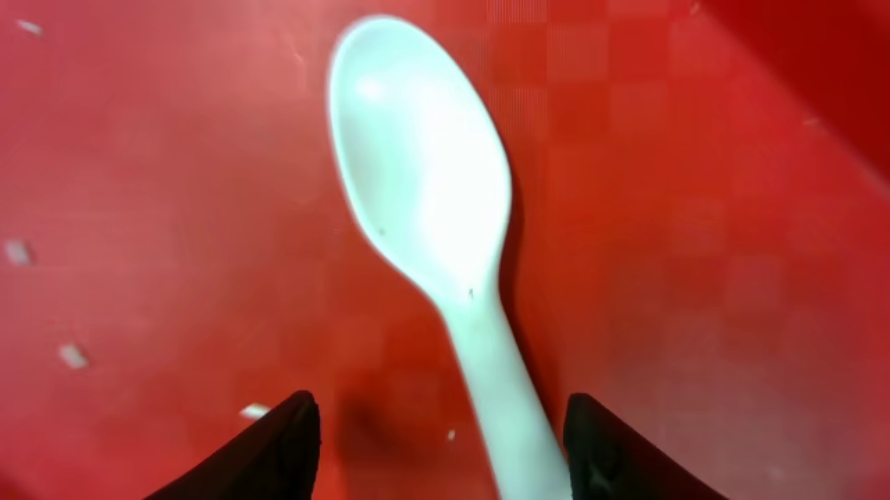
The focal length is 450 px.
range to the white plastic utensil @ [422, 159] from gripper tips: 5.4cm
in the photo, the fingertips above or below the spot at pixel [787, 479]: above
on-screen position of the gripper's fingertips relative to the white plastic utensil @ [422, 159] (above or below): below
